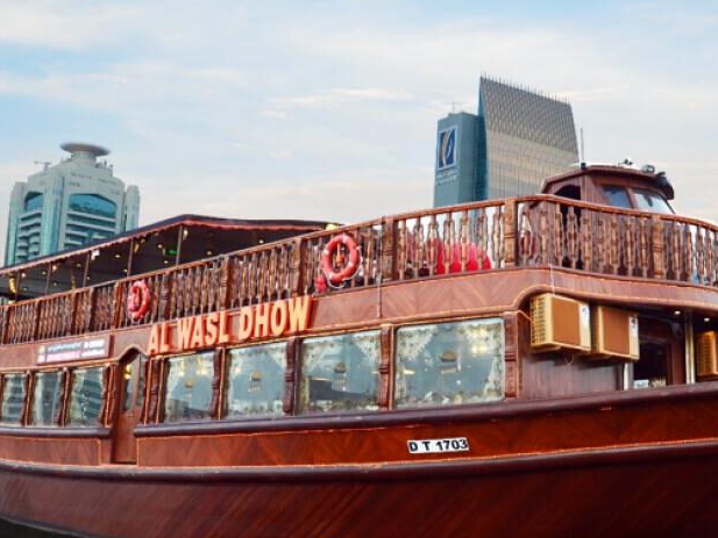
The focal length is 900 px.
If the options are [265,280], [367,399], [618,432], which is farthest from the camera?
[265,280]

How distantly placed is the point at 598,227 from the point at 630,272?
57 cm

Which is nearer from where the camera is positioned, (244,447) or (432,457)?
(432,457)

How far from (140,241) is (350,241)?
5634mm

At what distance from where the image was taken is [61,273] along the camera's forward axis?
19781mm

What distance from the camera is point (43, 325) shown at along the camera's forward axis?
54.0ft

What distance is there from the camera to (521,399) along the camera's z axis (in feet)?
28.0

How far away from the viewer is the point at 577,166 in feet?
35.1

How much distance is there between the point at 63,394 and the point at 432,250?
8048 mm

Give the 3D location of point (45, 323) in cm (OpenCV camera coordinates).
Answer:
(-548, 96, 1640)

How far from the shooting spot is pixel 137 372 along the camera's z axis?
13506mm

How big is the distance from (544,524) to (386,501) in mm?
1657

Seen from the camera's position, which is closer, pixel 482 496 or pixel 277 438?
pixel 482 496

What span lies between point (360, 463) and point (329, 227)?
154 inches

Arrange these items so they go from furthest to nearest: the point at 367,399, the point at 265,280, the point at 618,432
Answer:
the point at 265,280
the point at 367,399
the point at 618,432

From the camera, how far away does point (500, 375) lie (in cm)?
883

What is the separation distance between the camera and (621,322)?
356 inches

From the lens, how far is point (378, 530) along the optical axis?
9.30m

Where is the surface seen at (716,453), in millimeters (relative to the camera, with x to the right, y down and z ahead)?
(3064, 1591, 7528)

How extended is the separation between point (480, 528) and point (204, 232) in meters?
7.86

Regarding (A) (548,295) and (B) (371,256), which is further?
(B) (371,256)

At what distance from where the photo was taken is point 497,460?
834cm

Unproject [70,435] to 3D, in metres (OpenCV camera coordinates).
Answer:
(-4.33, 2.51, 14.00)
